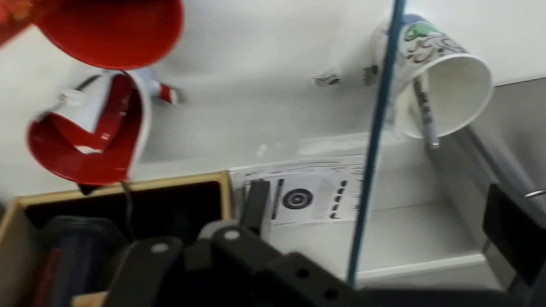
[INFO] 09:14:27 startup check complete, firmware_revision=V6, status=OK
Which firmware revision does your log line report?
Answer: The log line reports firmware revision V6.
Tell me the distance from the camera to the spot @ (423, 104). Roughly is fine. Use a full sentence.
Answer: The camera is separated from the spot @ (423, 104) by 0.36 m.
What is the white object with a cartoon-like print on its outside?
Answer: A cup.
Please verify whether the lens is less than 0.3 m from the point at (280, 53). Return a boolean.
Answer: false
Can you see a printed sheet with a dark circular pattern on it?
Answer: Yes, you can.
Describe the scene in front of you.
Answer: You are looking at a white surface with red cups on the left and a printed white cup holding a pen-like object on the right. A thin teal line runs down through the view, and a printed sheet with a round pattern lies near the middle. Black mechanical parts appear along the bottom, beside a wood-edged box with dark contents.
